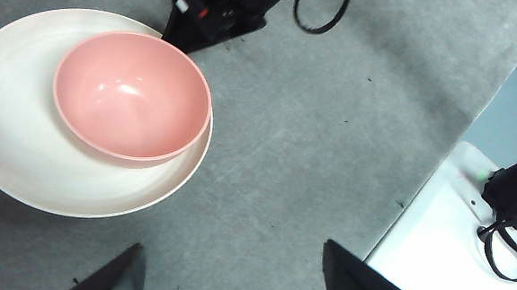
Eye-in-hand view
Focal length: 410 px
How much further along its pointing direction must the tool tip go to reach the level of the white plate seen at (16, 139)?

approximately 19 cm

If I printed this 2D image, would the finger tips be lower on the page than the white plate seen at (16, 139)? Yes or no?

yes

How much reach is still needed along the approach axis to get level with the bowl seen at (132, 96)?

approximately 26 cm

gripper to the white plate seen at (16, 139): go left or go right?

left

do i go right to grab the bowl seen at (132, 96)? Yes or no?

no

